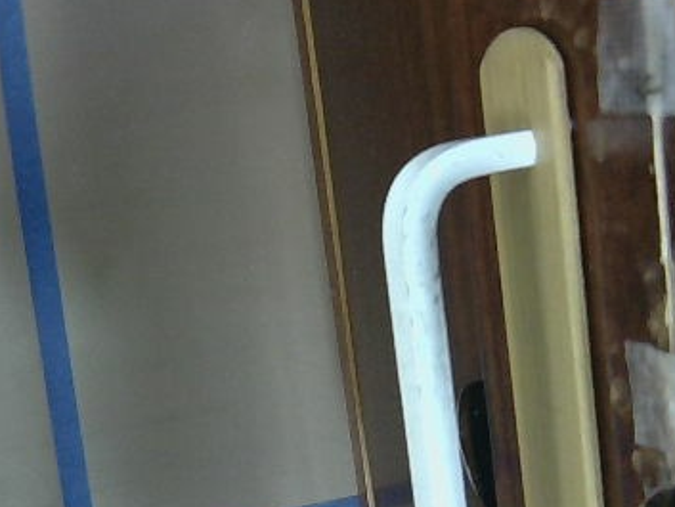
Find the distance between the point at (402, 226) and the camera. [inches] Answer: 7.2 inches
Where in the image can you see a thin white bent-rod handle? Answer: (421, 454)
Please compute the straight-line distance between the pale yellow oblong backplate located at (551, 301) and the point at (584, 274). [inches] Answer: 0.4 inches
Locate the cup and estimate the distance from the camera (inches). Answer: Not visible
